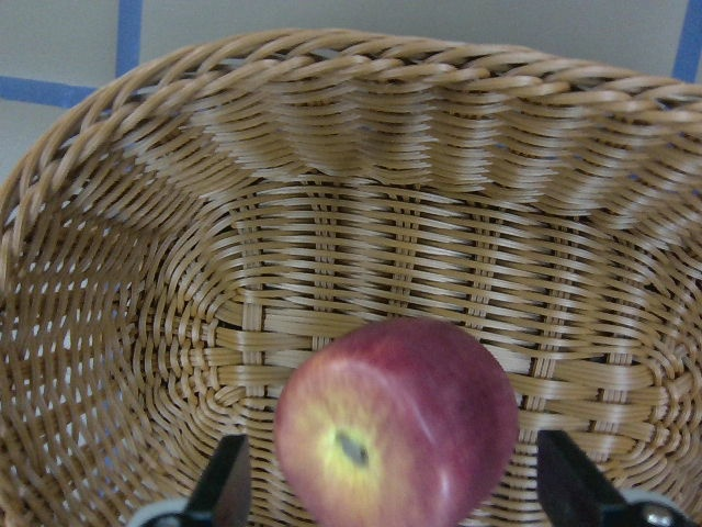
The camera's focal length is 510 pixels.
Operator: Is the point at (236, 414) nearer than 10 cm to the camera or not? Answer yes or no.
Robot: No.
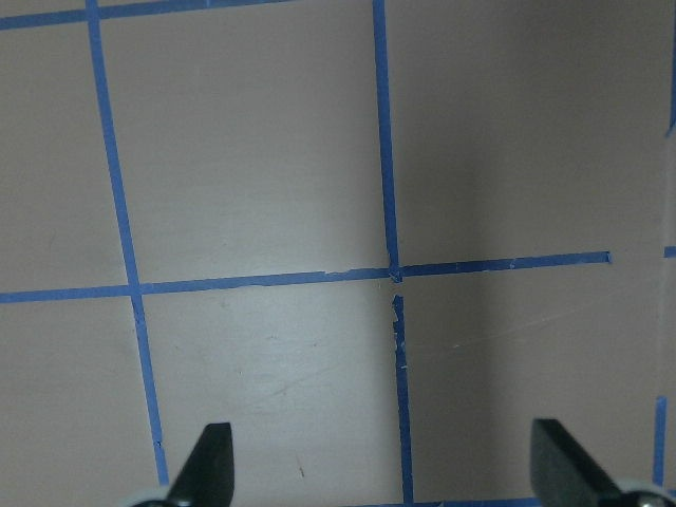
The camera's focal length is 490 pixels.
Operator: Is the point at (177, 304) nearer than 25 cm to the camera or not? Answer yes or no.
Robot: No.
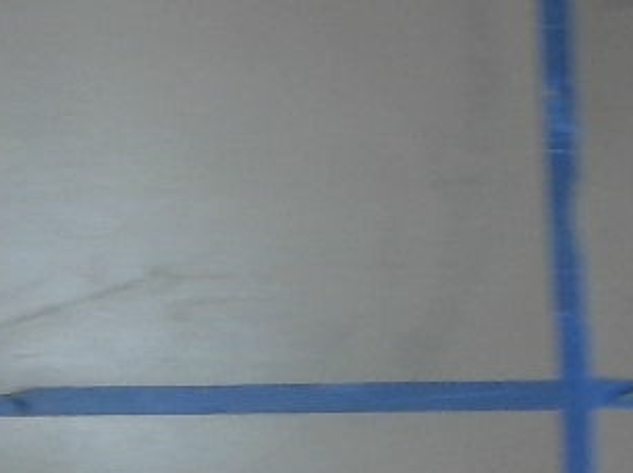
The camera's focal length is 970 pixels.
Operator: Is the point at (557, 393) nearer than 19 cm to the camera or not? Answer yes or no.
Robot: No.
